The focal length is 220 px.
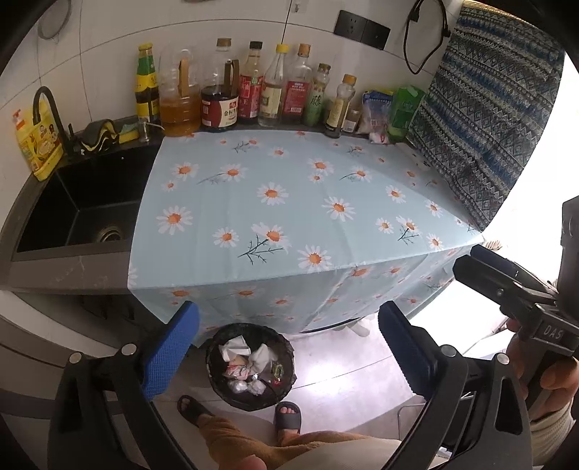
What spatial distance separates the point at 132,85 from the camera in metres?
0.393

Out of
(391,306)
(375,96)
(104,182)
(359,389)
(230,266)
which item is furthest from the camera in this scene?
(359,389)

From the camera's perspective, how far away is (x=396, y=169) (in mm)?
581

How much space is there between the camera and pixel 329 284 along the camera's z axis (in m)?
0.402

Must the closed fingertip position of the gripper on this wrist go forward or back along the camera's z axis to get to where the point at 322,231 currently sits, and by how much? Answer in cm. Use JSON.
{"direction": "forward", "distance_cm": 25.8}

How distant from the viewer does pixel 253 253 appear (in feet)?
1.112

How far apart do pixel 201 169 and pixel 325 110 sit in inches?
16.78

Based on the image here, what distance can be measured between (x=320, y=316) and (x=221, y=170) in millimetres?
452

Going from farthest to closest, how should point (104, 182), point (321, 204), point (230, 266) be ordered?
1. point (104, 182)
2. point (321, 204)
3. point (230, 266)

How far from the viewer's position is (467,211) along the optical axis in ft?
1.832

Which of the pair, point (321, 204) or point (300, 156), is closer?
point (321, 204)

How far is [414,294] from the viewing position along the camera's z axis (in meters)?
0.709

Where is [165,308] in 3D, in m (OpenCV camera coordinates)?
(-0.230, 0.123, 0.351)

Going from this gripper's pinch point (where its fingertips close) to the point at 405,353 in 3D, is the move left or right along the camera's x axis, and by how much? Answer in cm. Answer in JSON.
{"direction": "right", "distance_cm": 5.0}

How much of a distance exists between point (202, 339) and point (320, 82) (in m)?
0.835

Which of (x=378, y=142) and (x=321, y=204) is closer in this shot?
(x=321, y=204)

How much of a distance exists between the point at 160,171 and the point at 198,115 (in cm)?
20.8

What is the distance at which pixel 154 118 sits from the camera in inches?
17.93

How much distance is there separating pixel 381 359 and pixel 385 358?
0.030m

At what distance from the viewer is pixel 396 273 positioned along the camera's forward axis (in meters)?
0.454

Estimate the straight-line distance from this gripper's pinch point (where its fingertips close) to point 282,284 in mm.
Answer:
225

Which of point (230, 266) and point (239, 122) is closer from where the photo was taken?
point (230, 266)

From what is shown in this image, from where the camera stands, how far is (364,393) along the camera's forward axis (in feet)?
3.192

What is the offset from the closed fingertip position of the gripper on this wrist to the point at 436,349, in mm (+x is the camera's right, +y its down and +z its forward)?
(59, 8, -62)

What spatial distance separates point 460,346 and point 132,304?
1.849m

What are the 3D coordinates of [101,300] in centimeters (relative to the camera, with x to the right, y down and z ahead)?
(-38.1, 11.8, 32.0)

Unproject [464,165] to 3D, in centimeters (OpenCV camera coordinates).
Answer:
(56.5, -24.9, 53.5)
